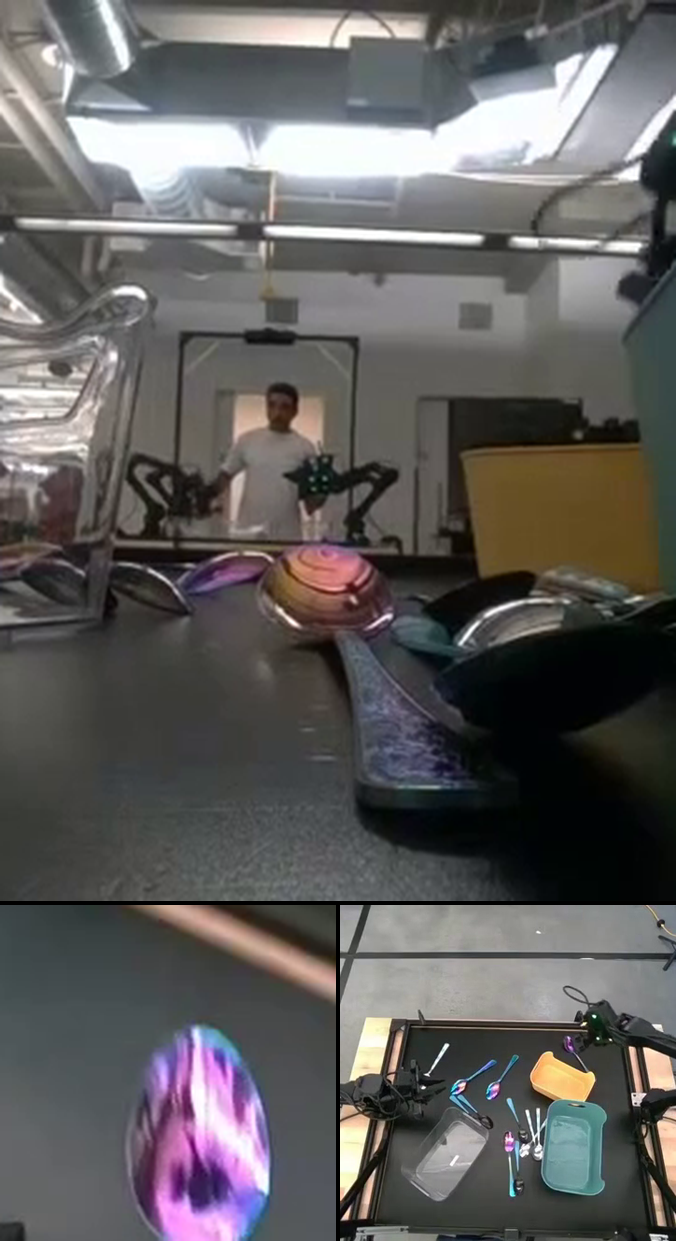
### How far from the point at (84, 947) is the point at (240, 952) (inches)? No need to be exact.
2 inches.

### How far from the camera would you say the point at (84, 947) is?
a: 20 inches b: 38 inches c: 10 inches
c

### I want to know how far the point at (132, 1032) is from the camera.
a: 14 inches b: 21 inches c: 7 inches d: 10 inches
d

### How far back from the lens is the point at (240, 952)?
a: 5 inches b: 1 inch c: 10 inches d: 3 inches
c

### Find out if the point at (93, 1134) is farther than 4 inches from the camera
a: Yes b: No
a

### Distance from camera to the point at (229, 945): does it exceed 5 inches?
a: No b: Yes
b

